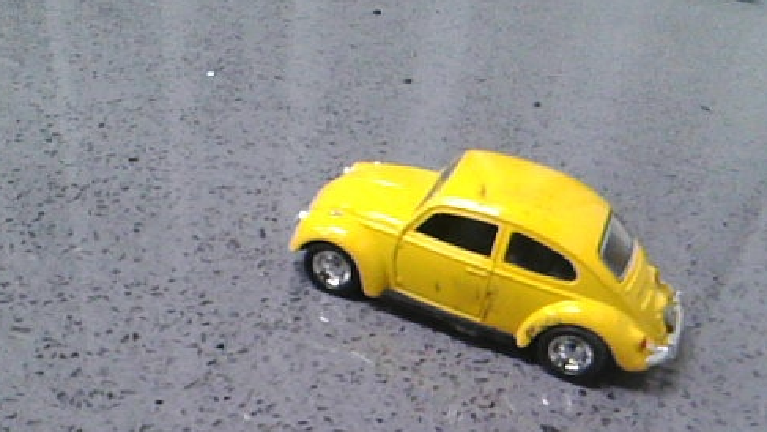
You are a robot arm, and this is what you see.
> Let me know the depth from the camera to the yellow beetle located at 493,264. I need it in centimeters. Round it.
20 cm
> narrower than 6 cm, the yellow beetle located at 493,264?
yes
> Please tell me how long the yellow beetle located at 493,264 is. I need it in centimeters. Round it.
11 cm
